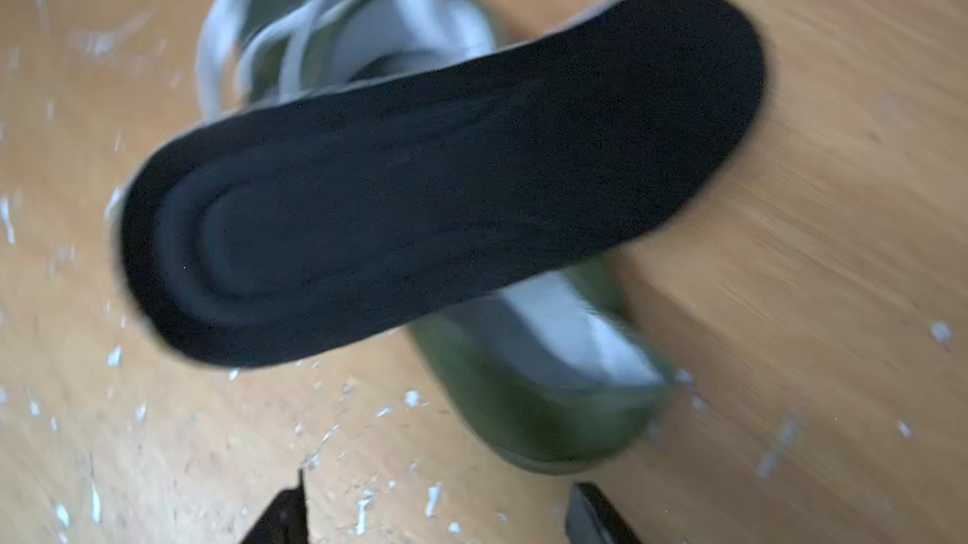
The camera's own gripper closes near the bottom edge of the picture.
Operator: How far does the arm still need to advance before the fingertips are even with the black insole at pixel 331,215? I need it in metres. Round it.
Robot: 0.07 m
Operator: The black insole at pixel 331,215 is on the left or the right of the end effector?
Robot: Left
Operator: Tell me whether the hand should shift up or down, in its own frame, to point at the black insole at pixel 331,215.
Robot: Up
